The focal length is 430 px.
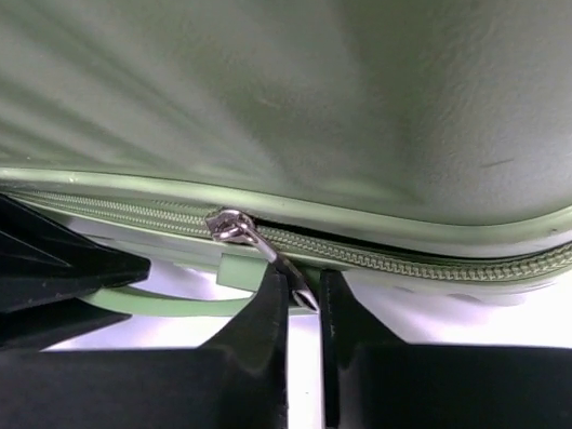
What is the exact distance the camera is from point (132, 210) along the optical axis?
154mm

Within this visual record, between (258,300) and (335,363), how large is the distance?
37 millimetres

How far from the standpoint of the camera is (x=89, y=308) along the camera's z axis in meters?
0.208

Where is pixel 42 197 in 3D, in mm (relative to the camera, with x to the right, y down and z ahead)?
(-100, -7, 181)

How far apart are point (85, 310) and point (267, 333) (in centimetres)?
15.2

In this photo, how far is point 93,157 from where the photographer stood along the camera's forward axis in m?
0.134

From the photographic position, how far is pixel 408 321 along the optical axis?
0.215 meters

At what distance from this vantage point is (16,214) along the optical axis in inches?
7.71

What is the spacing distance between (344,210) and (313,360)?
0.145 meters

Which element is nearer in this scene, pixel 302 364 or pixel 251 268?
pixel 251 268

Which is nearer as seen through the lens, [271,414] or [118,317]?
[271,414]

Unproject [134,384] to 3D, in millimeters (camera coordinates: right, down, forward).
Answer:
(-12, 13, 33)

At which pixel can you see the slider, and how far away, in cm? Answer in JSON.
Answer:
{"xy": [227, 224], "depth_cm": 13.1}

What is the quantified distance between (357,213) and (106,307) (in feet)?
0.464

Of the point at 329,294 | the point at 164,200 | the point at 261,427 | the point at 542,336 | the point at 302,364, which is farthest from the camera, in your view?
the point at 302,364

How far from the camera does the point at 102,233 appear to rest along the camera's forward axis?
7.97 inches

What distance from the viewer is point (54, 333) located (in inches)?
7.57

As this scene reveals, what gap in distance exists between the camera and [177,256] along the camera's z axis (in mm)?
202
